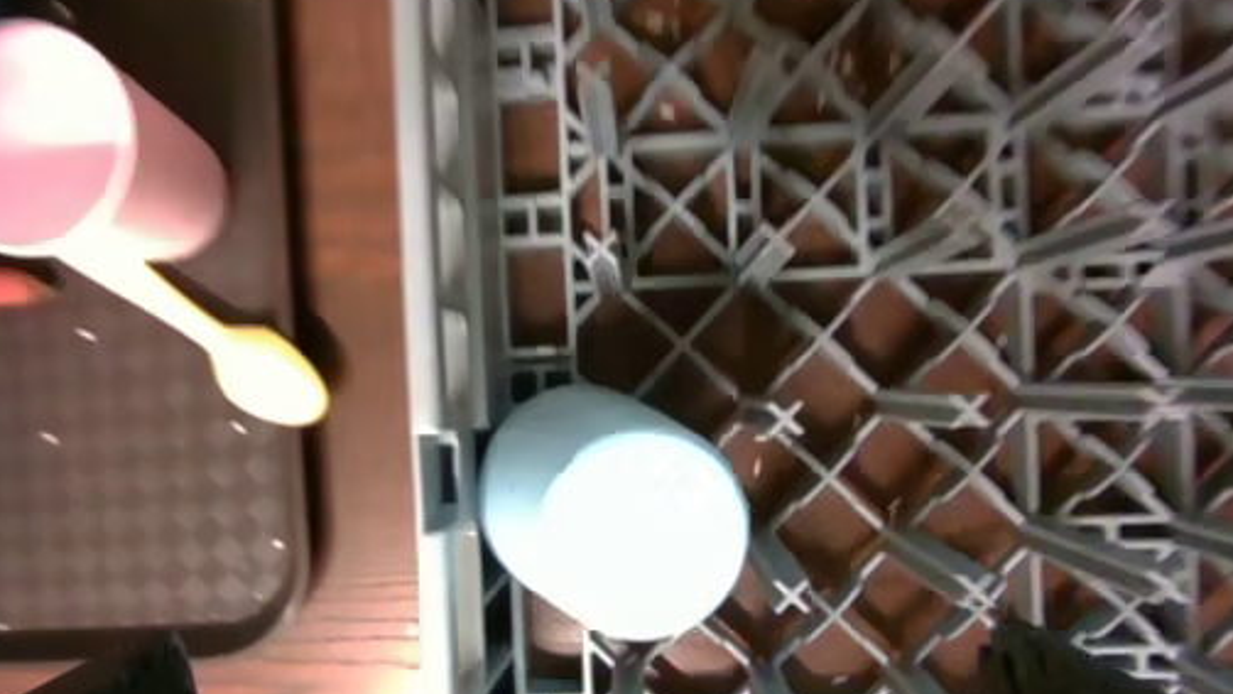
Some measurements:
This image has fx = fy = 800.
A gripper closing on the light blue cup at (611, 499) needs an opening of about 58 mm.
The camera's distance to the light blue cup at (611, 499) comes out to 206 mm.
